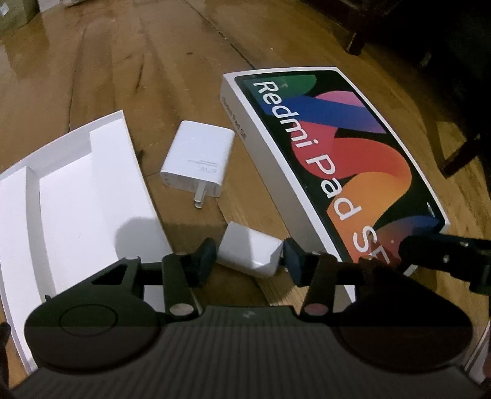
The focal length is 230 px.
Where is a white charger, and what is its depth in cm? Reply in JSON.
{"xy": [196, 160], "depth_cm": 18.5}
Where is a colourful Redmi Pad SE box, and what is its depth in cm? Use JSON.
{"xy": [346, 187], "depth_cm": 18.1}
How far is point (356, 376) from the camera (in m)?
0.034
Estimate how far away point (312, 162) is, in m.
0.186
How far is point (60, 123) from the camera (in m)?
0.208
